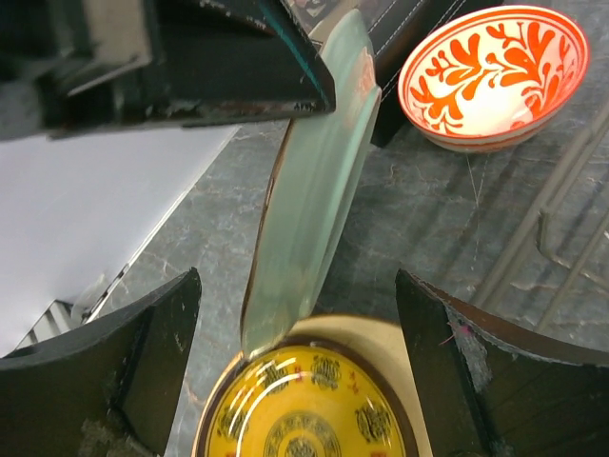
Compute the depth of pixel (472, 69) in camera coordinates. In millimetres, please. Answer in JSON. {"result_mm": 293}
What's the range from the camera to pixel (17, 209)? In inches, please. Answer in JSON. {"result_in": 15.0}
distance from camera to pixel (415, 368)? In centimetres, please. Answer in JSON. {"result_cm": 12.6}
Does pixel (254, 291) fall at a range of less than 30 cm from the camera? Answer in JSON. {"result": true}
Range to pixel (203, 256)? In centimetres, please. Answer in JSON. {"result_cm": 37.1}
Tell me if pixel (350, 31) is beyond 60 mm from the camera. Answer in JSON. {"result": true}
